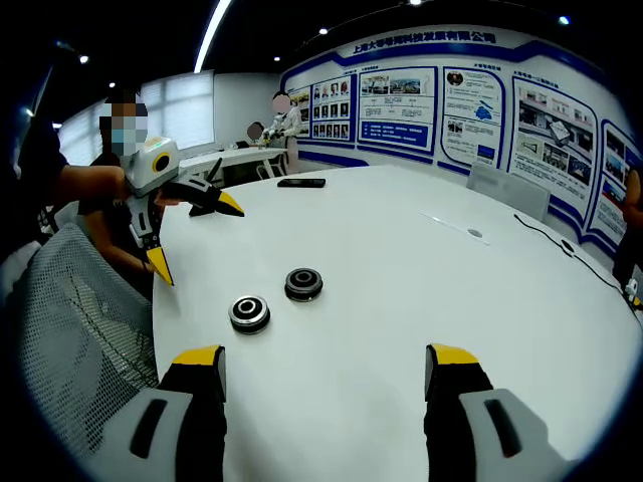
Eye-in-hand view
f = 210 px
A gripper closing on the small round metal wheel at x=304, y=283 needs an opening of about 4.1 cm.
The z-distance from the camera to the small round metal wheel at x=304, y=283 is 23.7 cm.
